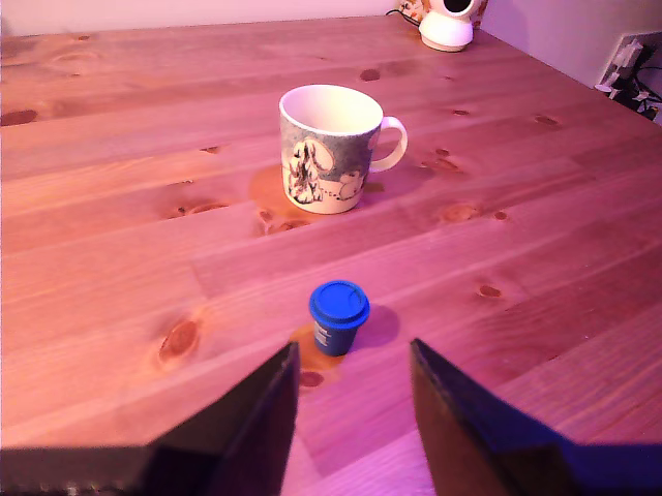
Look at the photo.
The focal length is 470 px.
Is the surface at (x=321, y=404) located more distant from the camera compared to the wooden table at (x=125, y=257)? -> no
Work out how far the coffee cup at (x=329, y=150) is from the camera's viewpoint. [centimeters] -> I'd estimate 35.4 cm.
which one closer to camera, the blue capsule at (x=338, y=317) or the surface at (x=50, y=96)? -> It looks like the blue capsule at (x=338, y=317) is nearer.
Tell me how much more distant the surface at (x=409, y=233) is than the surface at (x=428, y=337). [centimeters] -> Looks like 7.9 cm.
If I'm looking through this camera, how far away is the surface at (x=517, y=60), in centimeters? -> I'd estimate 72.8 cm.
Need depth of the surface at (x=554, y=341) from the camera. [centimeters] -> Around 32.9 cm.
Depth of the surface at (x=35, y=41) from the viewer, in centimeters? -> Approximately 58.7 cm.
